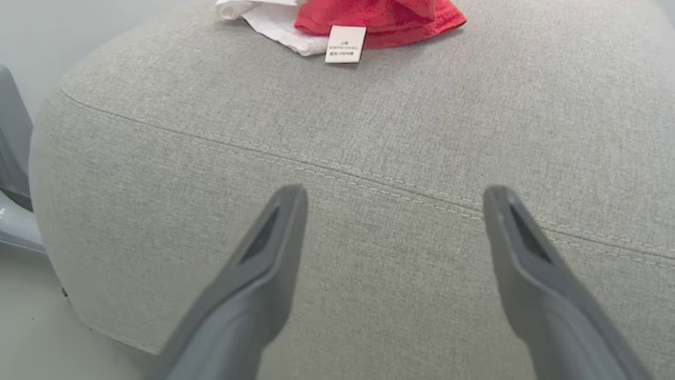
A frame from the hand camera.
Operator: camera to point (208, 251) distance pls
Measure in centimetres.
Robot: 32.1 centimeters
Operator: Distance from point (348, 42) to point (577, 196)? Measure in centimetres.
Robot: 18.7 centimeters
Operator: Depth of point (348, 42) from the viewer? Measure in centimetres.
Robot: 32.9 centimeters
Operator: What distance is there between point (637, 210) and point (168, 94)? Measure in centimetres.
Robot: 30.6 centimeters
Operator: How far back from the lens is point (68, 362)? Measure in centimetres.
Robot: 56.1 centimeters
